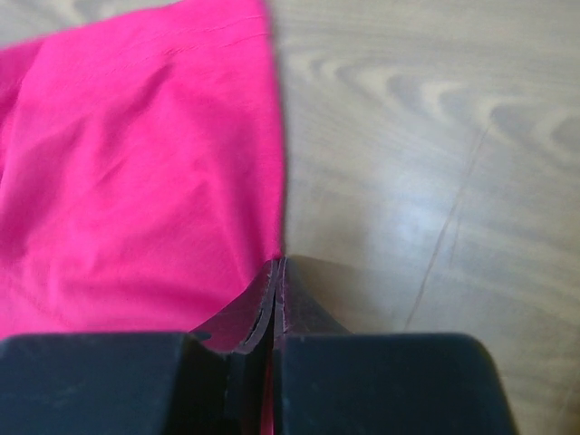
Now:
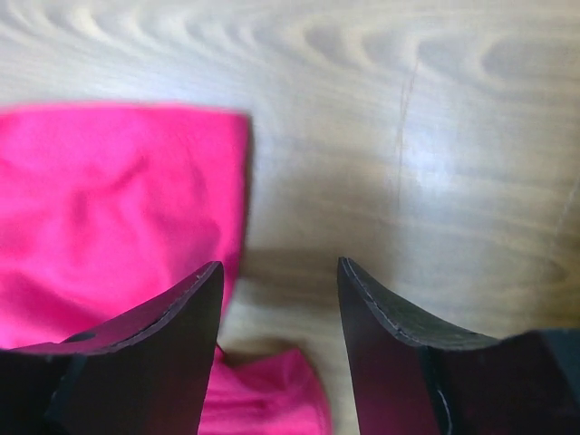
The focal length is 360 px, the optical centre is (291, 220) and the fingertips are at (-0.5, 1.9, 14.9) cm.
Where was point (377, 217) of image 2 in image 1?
[428, 265]
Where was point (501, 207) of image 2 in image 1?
[555, 275]
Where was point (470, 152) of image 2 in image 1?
[531, 217]
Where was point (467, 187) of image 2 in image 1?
[523, 251]
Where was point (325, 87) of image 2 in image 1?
[396, 132]
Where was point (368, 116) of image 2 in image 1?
[436, 167]
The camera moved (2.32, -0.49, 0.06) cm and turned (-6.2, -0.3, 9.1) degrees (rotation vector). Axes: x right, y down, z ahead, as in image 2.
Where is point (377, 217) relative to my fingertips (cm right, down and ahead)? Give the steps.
Same point in image 1: (428, 265)
Lens distortion: small
Corrected for the turn = (428, 265) rotated by (6.2, 0.3, -9.1) degrees = (432, 204)
Shift in x = 432 − 377 = 55 px
Pixels from centre = 432 − 291 = 141 px
Depth = (focal length × move right − pixels from centre × move ahead) / shift = (360 × 2.32 − 141 × 0.06) / 55 = (835.2 − 8.46) / 55 = 826.74 / 55 = 15.0 cm
Right of the camera = (x − centre x) × depth / focal length = (377 − 291) × 15.0 / 360 = 3.6 cm
Down from the camera = (y − centre y) × depth / focal length = (217 − 220) × 15.0 / 360 = -0.1 cm
Offset = (right, down, depth) − fingertips = (3.6, -0.1, 15.0) − (-0.5, 1.9, 14.9) = (4.1, -2.0, 0.1) cm
Between the fingers? no
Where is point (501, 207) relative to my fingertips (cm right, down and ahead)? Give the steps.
Same point in image 1: (555, 275)
Lens distortion: small
Corrected for the turn = (555, 275) rotated by (6.2, 0.3, -9.1) degrees = (559, 194)
Shift in x = 559 − 501 = 58 px
Pixels from centre = 559 − 291 = 268 px
Depth = (focal length × move right − pixels from centre × move ahead) / shift = (360 × 2.32 − 268 × 0.06) / 58 = (835.2 − 16.08) / 58 = 819.12 / 58 = 14.1 cm
Right of the camera = (x − centre x) × depth / focal length = (501 − 291) × 14.1 / 360 = 8.2 cm
Down from the camera = (y − centre y) × depth / focal length = (207 − 220) × 14.1 / 360 = -0.5 cm
Offset = (right, down, depth) − fingertips = (8.2, -0.5, 14.1) − (-0.5, 1.9, 14.9) = (8.7, -2.4, -0.8) cm
Between the fingers? no
